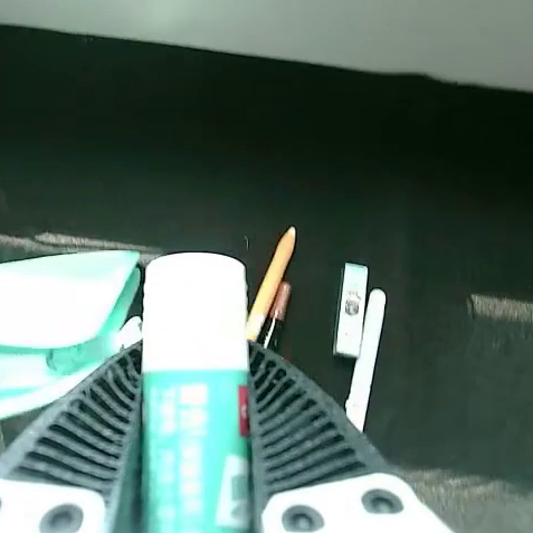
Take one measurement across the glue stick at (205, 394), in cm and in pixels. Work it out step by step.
Real size ≈ 2.2 cm
Edge pixels: (143, 394), (246, 394)
Size in the image = 246 − 143 = 103 px
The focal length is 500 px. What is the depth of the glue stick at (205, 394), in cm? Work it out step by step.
Distance from the camera = focal length × real size ÷ size in the image = 500 × 2.2 ÷ 103 = 10.7 cm
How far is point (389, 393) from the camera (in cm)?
35.5
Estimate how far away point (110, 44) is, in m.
0.48
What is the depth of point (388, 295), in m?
0.38
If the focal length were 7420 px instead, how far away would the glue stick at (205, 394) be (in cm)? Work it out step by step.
Distance from the camera = focal length × real size ÷ size in the image = 7420 × 2.2 ÷ 103 = 158.5 cm
